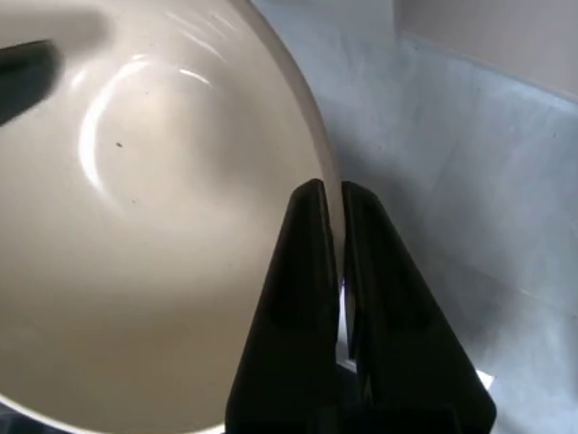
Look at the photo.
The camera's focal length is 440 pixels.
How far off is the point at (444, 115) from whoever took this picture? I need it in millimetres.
648 millimetres

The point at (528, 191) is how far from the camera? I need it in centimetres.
62.8 centimetres

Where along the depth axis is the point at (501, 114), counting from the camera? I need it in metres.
0.629 metres

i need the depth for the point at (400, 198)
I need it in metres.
0.677 metres

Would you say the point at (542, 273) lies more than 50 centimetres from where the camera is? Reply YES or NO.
YES

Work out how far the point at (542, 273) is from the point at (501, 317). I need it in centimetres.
8.7 centimetres

